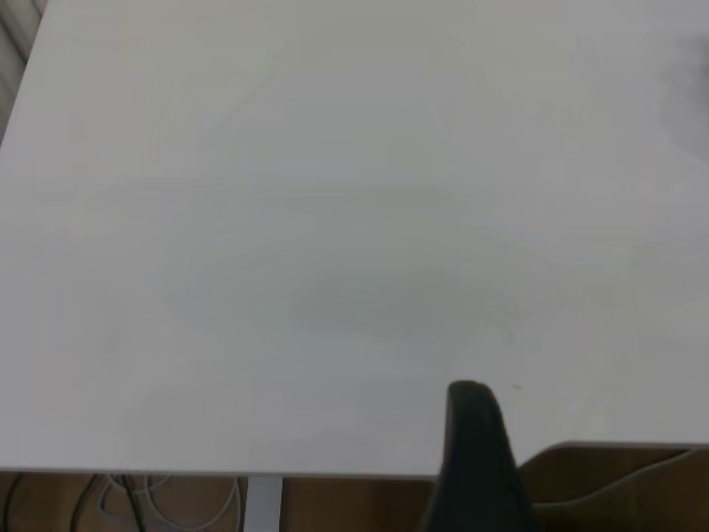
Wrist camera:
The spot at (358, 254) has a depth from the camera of 52 cm.
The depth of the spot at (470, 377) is 47 cm.
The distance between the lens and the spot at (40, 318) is 50 cm.
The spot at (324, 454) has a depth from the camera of 45 cm.
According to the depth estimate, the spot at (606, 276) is 50 cm from the camera.
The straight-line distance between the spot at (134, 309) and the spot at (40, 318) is 7 cm.
